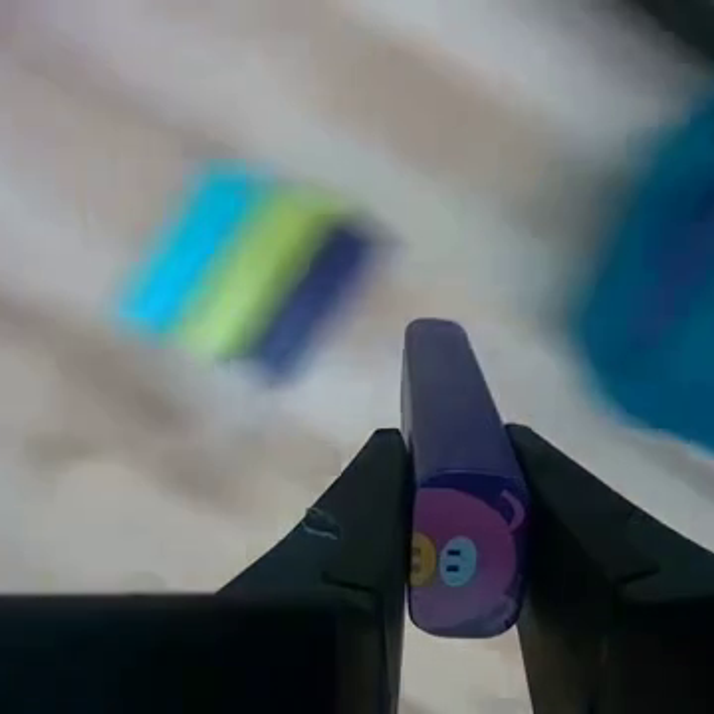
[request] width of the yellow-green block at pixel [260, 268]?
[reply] 30 mm
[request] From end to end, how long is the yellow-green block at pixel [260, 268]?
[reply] 83 mm
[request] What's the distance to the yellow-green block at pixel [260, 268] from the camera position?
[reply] 267 mm
